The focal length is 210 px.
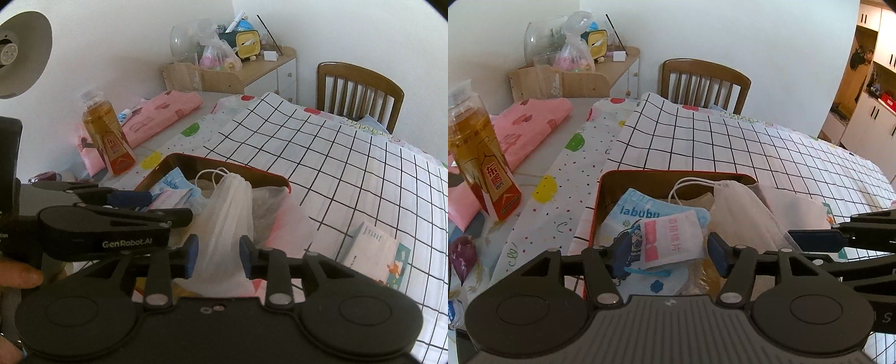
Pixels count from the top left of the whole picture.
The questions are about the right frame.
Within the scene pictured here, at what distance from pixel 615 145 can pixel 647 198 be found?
177 mm

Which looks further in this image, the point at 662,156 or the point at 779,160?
the point at 779,160

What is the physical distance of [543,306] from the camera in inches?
1.86

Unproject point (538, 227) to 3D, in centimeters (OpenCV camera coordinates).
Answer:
(-16.3, 5.1, 22.0)

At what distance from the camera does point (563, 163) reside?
305 millimetres

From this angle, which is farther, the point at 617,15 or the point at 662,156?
the point at 617,15

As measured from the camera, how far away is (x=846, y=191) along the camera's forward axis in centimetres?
35.3

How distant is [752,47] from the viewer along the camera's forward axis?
0.868 m

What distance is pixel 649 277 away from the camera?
0.481 ft

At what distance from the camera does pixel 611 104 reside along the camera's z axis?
0.459m

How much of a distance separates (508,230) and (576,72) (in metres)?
0.456

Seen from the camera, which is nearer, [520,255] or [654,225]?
[654,225]

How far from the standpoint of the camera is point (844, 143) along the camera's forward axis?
1.945 metres

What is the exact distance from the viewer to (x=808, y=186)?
0.343 meters

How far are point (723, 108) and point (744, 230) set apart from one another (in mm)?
1001

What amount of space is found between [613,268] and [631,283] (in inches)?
2.72

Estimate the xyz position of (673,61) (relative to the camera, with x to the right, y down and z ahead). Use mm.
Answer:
(18, -609, 891)
